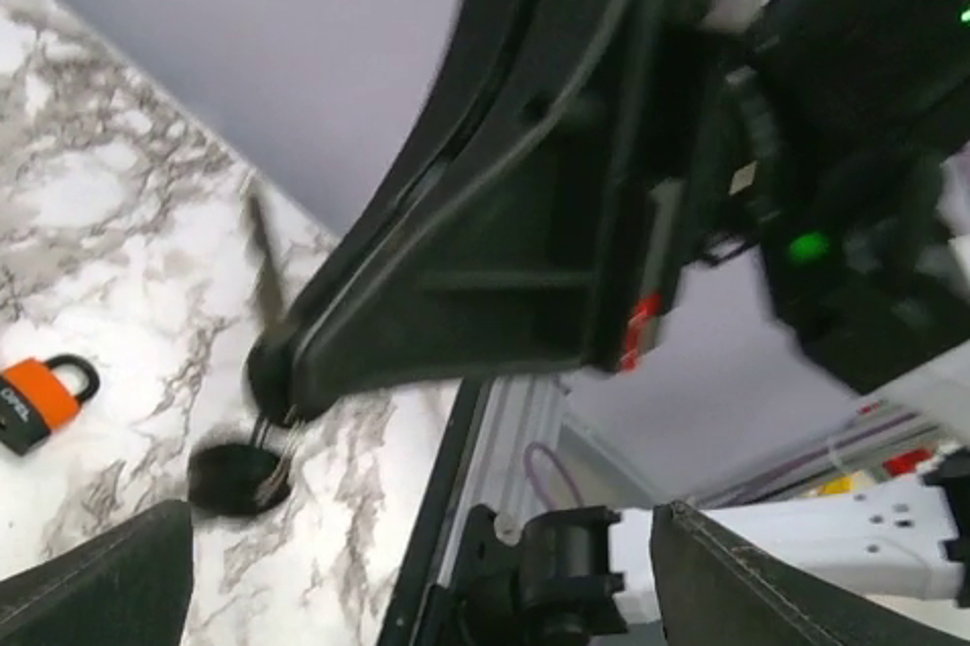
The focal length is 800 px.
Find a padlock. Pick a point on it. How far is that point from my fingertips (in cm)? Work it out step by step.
Where the fingertips would meet: pixel (422, 522), depth ≈ 14.9 cm
Padlock: pixel (25, 401), depth ≈ 43.3 cm
Forward = object depth − fingertip depth = 43.3 − 14.9 = 28.4 cm
Right of the fingertips ≈ -23.0 cm
Down from the fingertips ≈ -3.0 cm
Straight-line distance = √(forward² + right² + down²) = √(28.4² + (-23.0)² + (-3.0)²) = 36.7 cm
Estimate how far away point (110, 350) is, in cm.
51.0
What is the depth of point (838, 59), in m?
0.225
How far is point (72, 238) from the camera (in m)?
0.524
